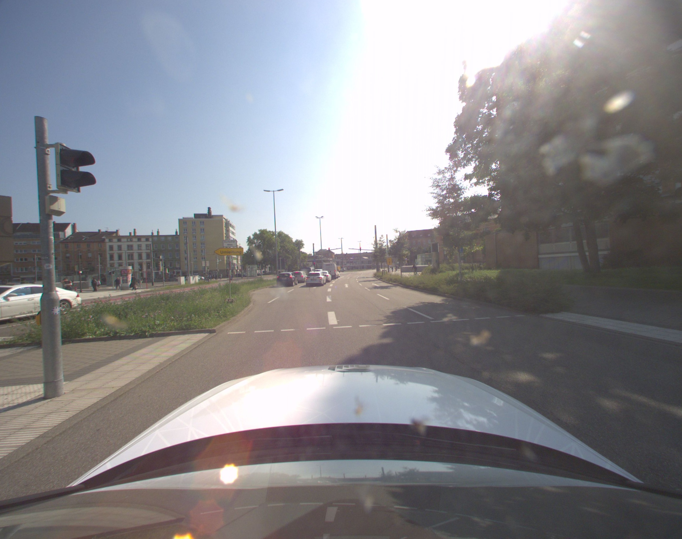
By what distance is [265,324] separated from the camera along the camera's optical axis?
24.3 feet

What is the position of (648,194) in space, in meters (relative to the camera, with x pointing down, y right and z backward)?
(-8.07, 33.90, -28.57)

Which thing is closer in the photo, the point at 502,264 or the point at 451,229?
the point at 451,229

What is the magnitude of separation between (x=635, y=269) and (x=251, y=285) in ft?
87.9

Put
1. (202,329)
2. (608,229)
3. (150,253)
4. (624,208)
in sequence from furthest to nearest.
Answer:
(150,253), (608,229), (624,208), (202,329)

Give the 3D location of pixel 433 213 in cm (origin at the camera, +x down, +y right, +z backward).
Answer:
(-268, 434, -1265)

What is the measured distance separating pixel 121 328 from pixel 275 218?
94.3 ft

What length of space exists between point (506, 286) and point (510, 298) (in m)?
0.57

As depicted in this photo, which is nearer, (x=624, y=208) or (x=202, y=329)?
(x=202, y=329)

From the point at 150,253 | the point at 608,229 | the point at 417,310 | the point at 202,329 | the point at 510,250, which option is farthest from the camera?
the point at 150,253

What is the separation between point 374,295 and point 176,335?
34.5 feet

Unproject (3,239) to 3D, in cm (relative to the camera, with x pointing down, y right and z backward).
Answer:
(-202, -2437, -1819)

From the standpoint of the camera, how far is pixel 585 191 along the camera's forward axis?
11878 mm

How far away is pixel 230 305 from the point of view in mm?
9687

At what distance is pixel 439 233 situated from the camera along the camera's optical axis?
13520mm

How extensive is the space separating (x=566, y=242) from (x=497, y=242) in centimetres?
717

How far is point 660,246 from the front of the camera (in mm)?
19554

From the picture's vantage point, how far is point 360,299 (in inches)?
518

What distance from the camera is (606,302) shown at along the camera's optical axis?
331 inches

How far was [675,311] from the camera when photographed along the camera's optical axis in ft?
22.0

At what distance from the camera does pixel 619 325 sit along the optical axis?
599 cm

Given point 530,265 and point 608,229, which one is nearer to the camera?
point 608,229

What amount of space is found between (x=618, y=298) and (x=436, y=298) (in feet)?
20.6
